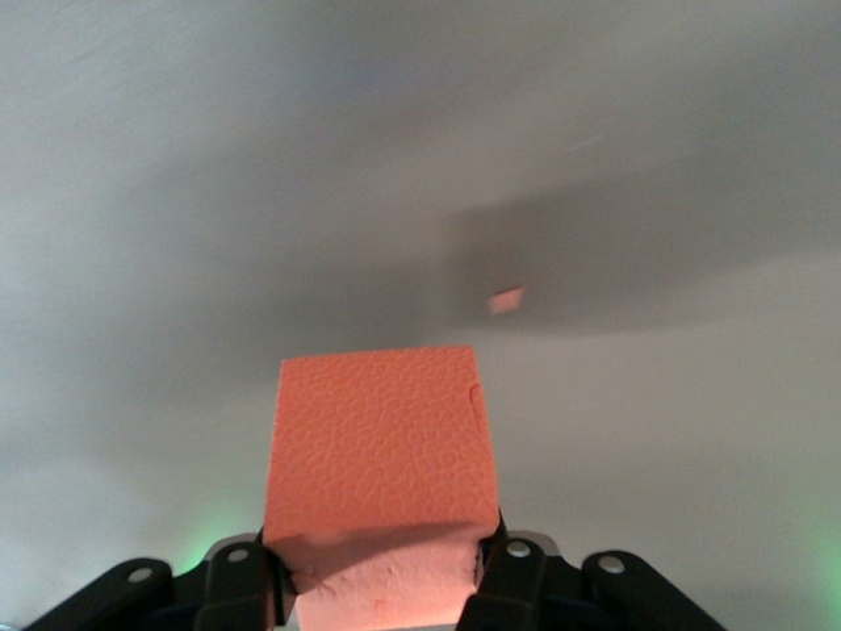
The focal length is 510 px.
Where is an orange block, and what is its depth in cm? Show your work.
Position in the image: (381, 502)
Endpoints: (266, 497), (496, 482)
Span in pixels = √((496 - 266)² + (497 - 482)²) = 230 px
Physical span ≈ 5.4 cm
Depth = focal length · physical span / span in pixels = 510 · 5.4 / 230 = 12.0 cm
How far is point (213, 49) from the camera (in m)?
0.173
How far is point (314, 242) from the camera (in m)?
0.227
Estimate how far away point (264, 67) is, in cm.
17.5
